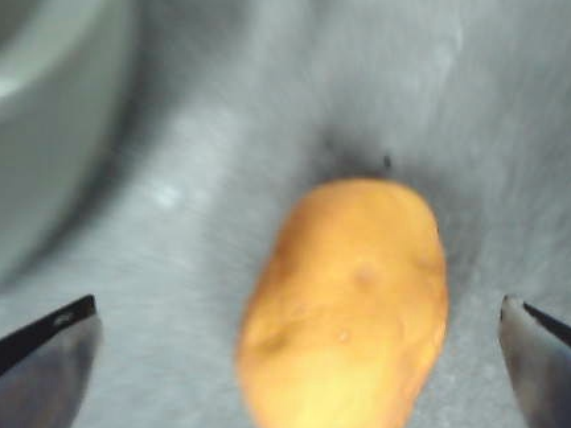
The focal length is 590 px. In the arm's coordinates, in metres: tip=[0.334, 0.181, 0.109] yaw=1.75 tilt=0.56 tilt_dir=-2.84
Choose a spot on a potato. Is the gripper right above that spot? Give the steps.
Potato: at (345, 316)
Spot straight below the gripper: (310, 311)
Error right in the image ~ 0.011 m
Error up in the image ~ -0.002 m
Image right, in the arm's axes = (cos(yaw), sin(yaw)) = (cos(1.75), sin(1.75)) = (-0.178, 0.984)
Image up, in the arm's axes = (-sin(yaw), cos(yaw)) = (-0.984, -0.178)
Move = error right * image right + error up * image up = 0.011 * (-0.178, 0.984) + (-0.002) * (-0.984, -0.178) = (0.000, 0.011) m
Target = tip + move = (0.334, 0.181) + (0.000, 0.011) = (0.334, 0.192) m
Length of the move = sqrt(0.000**2 + 0.011**2) = 0.011 m
Lined up (within 0.02 m)? 0.011 < 0.02, so yes
